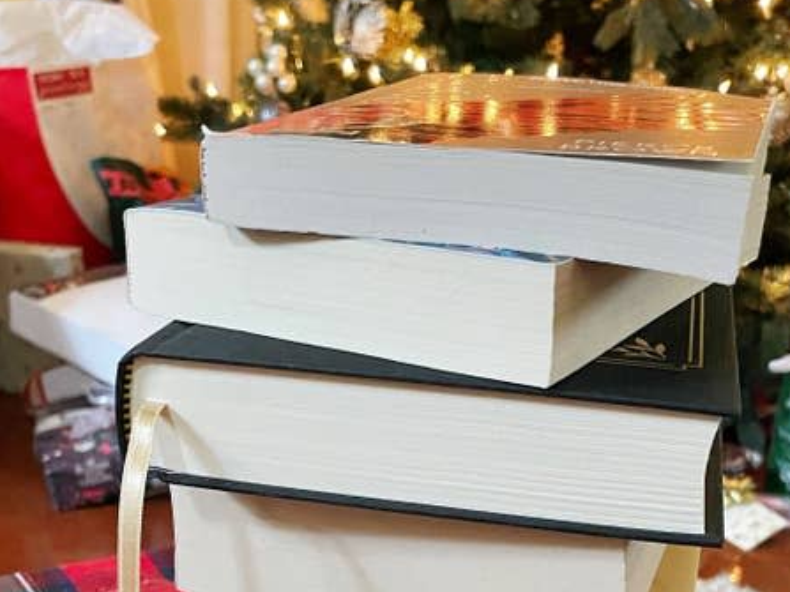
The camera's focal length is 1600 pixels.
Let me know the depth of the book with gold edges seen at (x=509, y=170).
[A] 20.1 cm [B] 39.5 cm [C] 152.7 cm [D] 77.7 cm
B
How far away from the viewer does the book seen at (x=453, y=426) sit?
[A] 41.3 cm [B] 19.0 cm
A
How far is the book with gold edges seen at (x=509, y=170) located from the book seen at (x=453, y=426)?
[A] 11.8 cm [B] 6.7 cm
B
